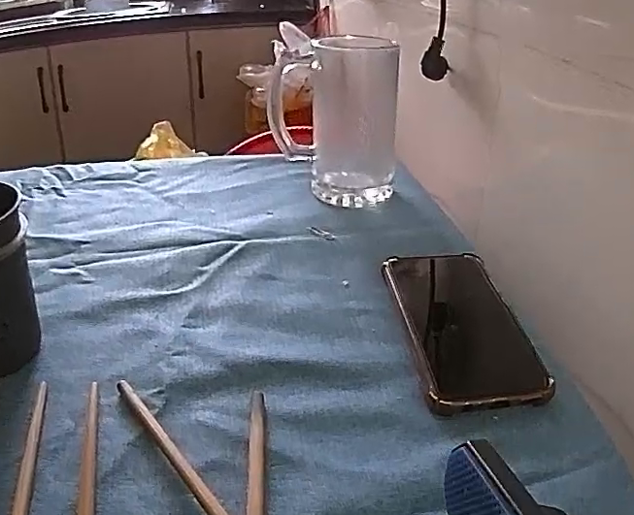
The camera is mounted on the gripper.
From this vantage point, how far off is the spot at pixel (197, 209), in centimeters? The camera is 53.9 cm from the spot at pixel (197, 209).
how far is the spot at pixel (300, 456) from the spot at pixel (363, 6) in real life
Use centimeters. approx 99.0 cm
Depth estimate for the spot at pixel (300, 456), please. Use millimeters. Roughly 288 mm.
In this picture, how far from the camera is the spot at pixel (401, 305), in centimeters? 40.1 cm from the camera.
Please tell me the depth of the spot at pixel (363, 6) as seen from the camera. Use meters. The camera is 1.081 m from the spot at pixel (363, 6).
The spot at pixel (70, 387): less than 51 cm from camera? Yes
